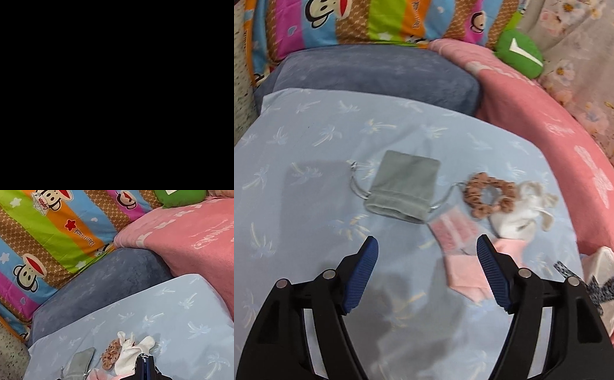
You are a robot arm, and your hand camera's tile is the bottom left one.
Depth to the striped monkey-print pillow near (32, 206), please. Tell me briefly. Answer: The camera is 0.820 m from the striped monkey-print pillow near (32, 206).
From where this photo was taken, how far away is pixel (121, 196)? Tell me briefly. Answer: The depth is 1.011 m.
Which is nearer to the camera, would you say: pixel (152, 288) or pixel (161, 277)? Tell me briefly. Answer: Pixel (152, 288) is the nearer one.
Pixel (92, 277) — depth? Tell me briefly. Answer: 0.924 m or so.
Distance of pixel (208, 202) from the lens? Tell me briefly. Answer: I'd say 0.854 m.
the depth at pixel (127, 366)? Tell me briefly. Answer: 0.291 m or so.
